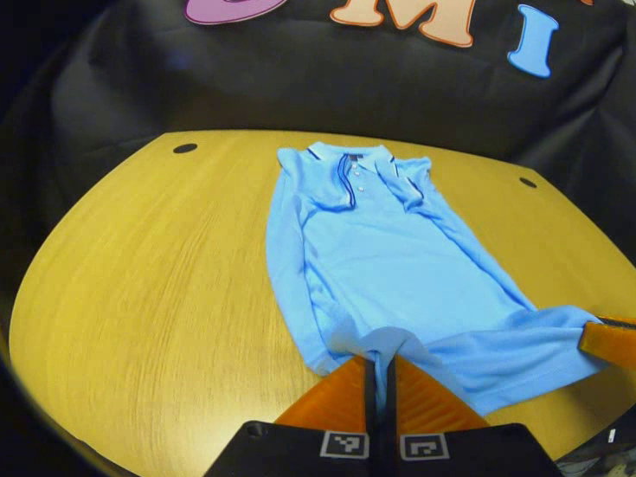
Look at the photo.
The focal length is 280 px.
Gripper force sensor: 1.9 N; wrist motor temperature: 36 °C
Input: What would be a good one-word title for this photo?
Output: Laundry
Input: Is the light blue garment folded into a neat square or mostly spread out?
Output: It is mostly spread out, with its lower edge bunched up near the gripper.
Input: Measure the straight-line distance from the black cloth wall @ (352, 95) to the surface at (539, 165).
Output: roughly 65.6 cm
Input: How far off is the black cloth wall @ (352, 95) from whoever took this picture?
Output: roughly 54.3 cm
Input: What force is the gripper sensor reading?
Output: The gripper force sensor reads 1.9 N.
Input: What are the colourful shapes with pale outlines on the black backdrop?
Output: They are letters.
